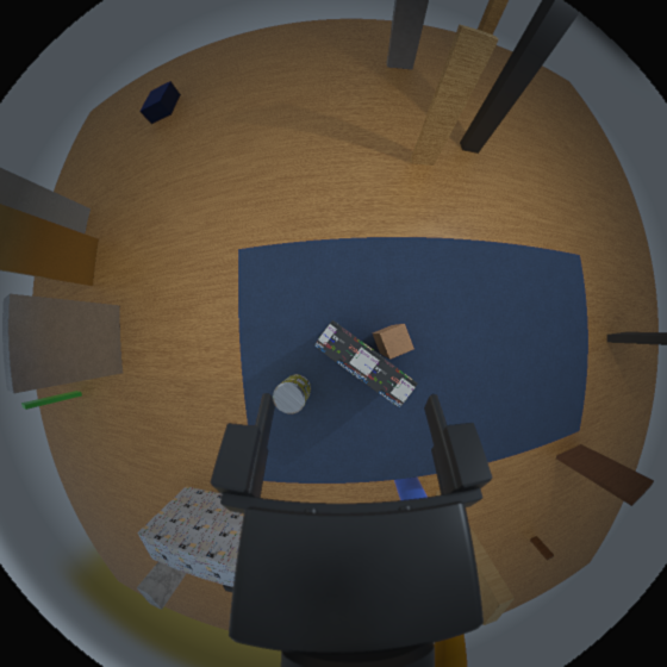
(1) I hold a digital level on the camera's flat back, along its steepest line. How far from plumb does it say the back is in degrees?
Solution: about 87 deg
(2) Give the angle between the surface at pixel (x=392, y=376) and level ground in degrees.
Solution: about 0 deg
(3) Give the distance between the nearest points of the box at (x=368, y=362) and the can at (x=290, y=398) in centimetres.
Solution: about 9.9 cm
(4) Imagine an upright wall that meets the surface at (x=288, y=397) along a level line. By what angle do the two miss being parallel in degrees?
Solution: about 90 deg
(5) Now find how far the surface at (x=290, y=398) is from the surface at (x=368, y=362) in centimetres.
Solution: about 19.5 cm
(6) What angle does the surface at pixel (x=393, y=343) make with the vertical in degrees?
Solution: about 90 deg
